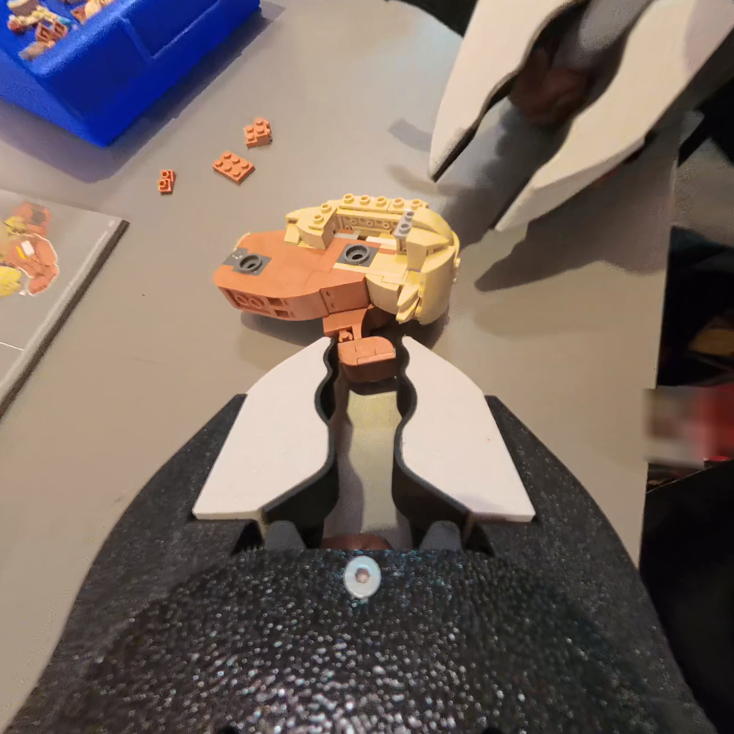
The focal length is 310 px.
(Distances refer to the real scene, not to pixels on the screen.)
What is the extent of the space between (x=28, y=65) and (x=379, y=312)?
0.756 feet

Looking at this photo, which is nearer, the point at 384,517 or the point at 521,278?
the point at 384,517

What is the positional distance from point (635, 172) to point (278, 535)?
270 millimetres

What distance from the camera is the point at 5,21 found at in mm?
264

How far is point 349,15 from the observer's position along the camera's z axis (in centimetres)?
25.0

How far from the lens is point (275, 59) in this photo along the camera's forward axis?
239 millimetres

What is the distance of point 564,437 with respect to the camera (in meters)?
0.14

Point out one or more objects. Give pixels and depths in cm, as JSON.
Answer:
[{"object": "instruction booklet", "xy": [47, 270], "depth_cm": 18.3}, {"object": "lego model", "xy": [337, 270], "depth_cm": 13.4}]

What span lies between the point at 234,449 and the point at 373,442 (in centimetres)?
8.3

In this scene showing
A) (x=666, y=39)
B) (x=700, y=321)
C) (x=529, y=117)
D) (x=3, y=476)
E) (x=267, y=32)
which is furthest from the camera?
(x=267, y=32)

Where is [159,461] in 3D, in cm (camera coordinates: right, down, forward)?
(-10.0, 4.6, 14.9)

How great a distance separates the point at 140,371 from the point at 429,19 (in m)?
0.34

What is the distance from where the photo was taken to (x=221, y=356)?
0.543ft

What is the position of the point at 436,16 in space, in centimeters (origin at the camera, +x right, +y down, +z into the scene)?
(3.1, -15.4, 13.5)

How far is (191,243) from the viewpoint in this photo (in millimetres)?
189

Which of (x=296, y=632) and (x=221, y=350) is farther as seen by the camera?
(x=221, y=350)

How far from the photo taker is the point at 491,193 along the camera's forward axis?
190 mm

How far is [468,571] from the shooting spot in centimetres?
5.0
